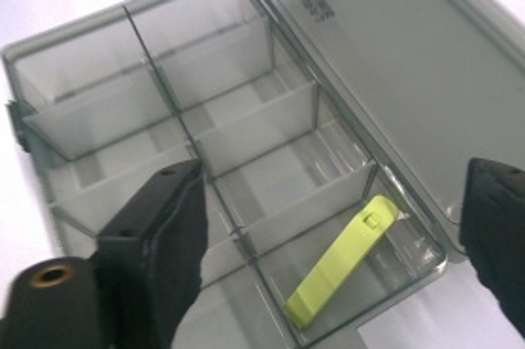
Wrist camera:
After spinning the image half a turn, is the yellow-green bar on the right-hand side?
no

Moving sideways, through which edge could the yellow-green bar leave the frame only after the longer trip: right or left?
left

